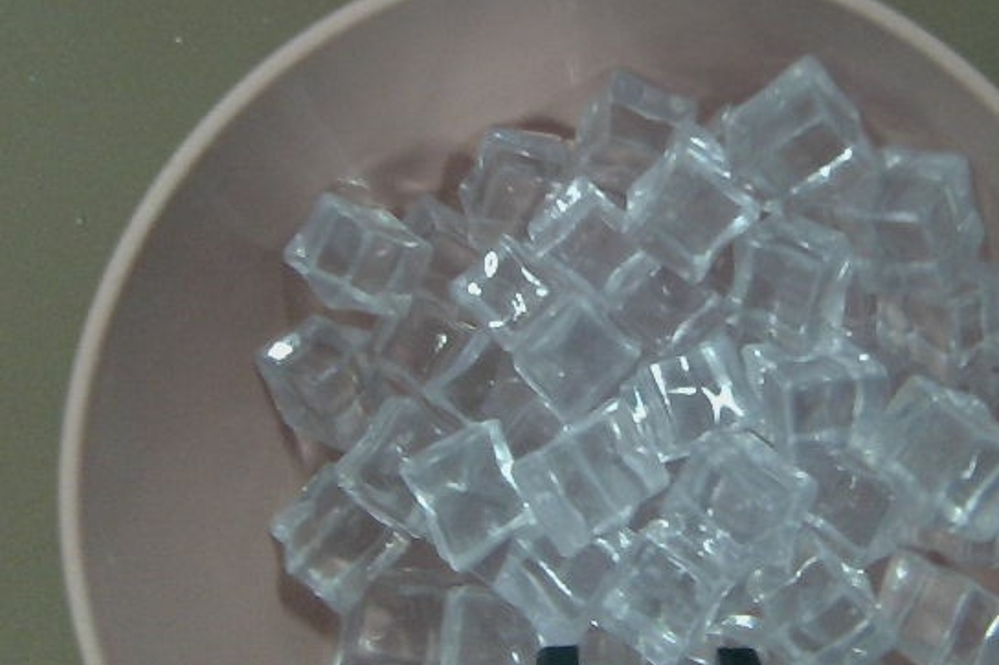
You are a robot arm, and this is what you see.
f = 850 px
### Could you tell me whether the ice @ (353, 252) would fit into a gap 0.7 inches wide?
No

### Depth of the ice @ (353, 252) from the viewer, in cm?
It's about 19.4 centimeters away.

